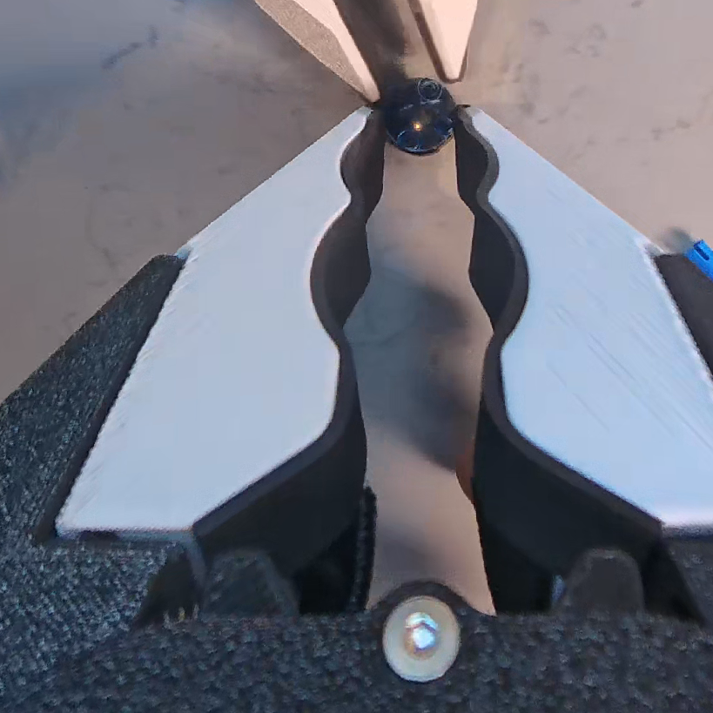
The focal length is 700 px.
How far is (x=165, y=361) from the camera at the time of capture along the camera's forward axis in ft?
0.275

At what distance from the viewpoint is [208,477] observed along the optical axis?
7.3 cm

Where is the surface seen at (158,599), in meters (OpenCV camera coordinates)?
(-0.015, 0.018, 0.067)

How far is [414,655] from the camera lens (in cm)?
6.0

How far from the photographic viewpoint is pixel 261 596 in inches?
2.55

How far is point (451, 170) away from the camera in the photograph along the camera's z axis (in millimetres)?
149

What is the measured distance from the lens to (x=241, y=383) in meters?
0.081

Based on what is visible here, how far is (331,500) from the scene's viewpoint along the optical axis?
7.8 cm

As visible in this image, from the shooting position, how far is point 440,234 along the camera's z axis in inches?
6.01

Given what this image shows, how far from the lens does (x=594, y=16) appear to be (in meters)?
0.136
